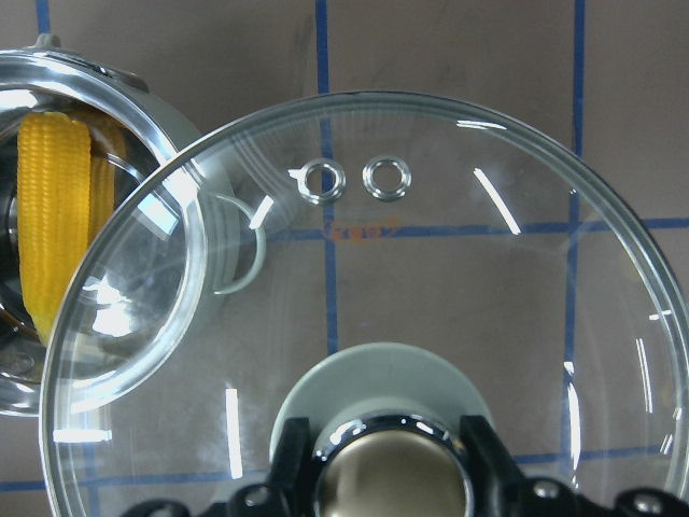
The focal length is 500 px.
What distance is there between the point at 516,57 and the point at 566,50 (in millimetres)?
48

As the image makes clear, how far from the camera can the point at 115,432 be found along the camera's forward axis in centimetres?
20.1

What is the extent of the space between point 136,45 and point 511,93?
0.340 metres

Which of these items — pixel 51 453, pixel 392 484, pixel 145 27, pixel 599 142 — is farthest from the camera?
pixel 599 142

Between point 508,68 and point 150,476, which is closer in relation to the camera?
point 150,476

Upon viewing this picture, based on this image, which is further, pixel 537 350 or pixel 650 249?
pixel 537 350

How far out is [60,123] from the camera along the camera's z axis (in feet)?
1.175

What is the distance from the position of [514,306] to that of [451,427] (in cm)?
33.8

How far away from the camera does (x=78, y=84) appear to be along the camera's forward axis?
319mm

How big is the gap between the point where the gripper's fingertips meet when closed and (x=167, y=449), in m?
0.111

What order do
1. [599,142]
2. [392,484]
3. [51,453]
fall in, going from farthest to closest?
[599,142]
[51,453]
[392,484]

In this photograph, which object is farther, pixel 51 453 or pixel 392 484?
pixel 51 453

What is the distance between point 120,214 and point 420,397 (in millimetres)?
124

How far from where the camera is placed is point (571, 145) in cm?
46.9

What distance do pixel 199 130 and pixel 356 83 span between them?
14.9 centimetres

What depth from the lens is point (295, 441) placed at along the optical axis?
13.8cm

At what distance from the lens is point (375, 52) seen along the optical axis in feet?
1.468

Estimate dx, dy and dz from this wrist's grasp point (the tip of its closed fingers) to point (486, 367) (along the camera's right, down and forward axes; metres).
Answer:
(0.122, 0.051, 0.332)

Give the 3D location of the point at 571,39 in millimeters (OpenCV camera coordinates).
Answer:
(202, -198, 454)

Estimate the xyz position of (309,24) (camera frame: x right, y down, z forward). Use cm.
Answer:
(-3.7, -20.5, 44.1)

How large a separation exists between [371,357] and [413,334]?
29.6cm

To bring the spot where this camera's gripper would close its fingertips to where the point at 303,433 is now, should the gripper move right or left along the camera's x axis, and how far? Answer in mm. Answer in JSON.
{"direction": "left", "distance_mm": 25}

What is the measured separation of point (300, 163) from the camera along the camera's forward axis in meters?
0.205

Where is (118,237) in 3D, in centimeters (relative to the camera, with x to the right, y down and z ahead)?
(-8.6, -0.7, 18.3)

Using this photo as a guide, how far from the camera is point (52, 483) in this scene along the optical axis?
179 millimetres

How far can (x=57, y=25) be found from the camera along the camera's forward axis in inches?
16.93

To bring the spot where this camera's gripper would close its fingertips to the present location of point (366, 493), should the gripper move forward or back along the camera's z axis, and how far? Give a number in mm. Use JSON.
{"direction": "back", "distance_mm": 37}
